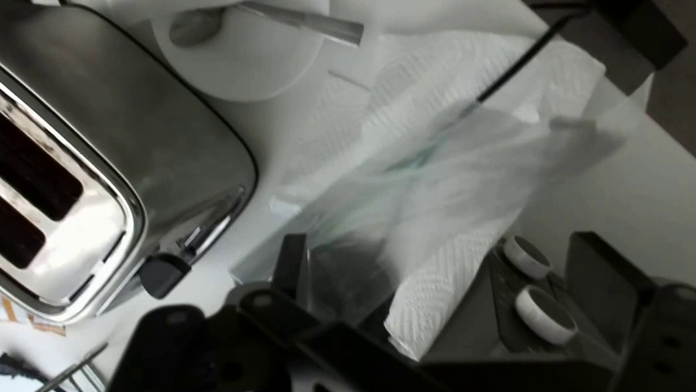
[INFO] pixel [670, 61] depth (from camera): 1070 mm.
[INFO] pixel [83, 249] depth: 331 mm.
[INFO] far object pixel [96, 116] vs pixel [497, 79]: Pixel [497, 79].
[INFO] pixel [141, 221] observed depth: 320 mm.
